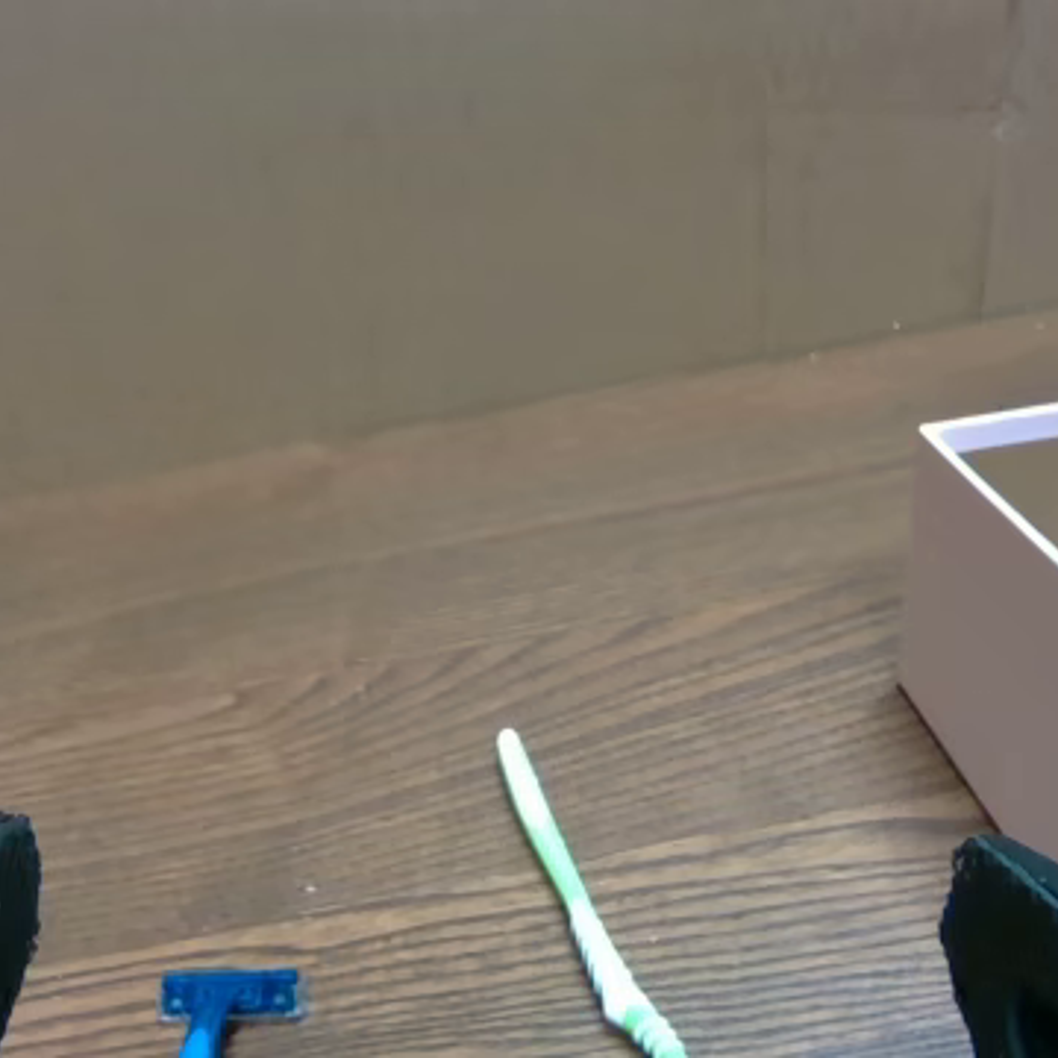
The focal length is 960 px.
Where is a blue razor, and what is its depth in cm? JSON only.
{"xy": [236, 1003], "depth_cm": 26.3}
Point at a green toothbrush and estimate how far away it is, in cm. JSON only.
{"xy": [574, 894], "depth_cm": 28.2}
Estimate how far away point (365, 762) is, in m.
0.352
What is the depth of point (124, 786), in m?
0.361
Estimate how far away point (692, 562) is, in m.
0.433
